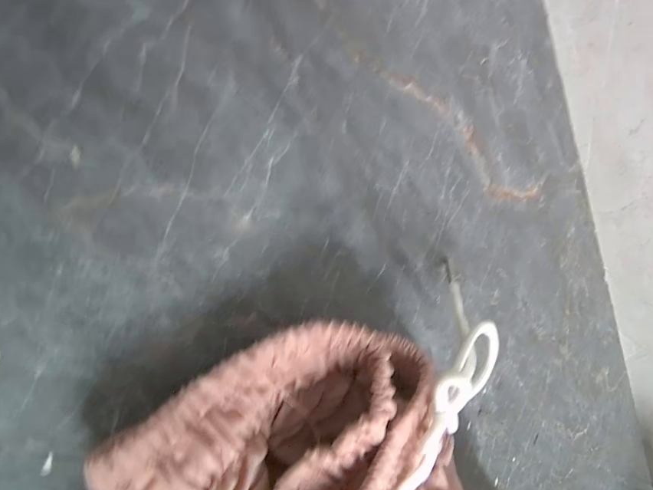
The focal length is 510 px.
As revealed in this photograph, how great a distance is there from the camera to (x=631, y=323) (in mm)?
540

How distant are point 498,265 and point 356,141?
15.0 centimetres

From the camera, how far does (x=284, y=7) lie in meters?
0.193

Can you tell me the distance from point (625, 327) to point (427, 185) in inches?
16.83

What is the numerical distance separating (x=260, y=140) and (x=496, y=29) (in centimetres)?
17.3

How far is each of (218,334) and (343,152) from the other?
86mm

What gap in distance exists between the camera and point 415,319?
269 mm

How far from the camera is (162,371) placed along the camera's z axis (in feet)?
0.587

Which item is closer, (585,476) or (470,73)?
(470,73)

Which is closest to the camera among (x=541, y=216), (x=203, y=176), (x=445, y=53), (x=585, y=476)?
(x=203, y=176)

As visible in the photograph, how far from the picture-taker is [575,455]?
475 millimetres

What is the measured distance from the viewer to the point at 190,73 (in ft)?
0.567

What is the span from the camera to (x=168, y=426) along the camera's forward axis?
158mm

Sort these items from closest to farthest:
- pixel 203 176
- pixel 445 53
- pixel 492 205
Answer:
pixel 203 176, pixel 445 53, pixel 492 205

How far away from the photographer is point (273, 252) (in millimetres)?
203

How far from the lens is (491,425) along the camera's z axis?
0.345 m

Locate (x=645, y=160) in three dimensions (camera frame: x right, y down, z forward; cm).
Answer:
(25.8, -6.4, 38.6)

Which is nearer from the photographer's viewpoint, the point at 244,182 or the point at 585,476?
the point at 244,182

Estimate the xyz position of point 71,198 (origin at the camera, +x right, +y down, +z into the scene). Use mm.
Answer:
(-70, -12, 155)

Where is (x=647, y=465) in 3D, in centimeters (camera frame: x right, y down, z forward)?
(48.4, 31.0, 71.2)

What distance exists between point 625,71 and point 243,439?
1.132ft

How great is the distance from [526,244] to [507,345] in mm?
68

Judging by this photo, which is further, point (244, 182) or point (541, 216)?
point (541, 216)
